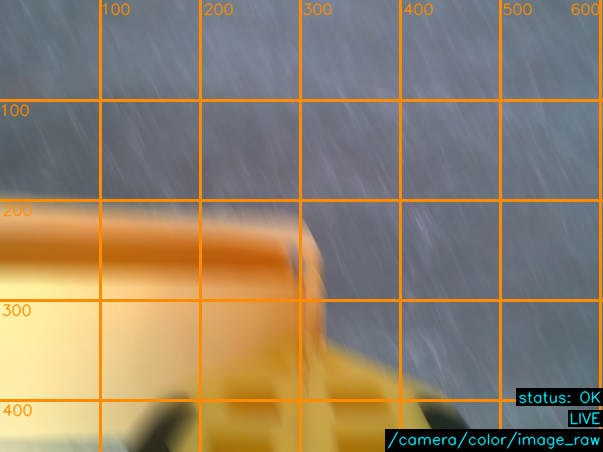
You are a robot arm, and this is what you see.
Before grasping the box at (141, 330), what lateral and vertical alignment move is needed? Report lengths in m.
left: 0.040 meters and up: 0.010 meters
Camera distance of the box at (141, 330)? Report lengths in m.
roughly 0.089 meters
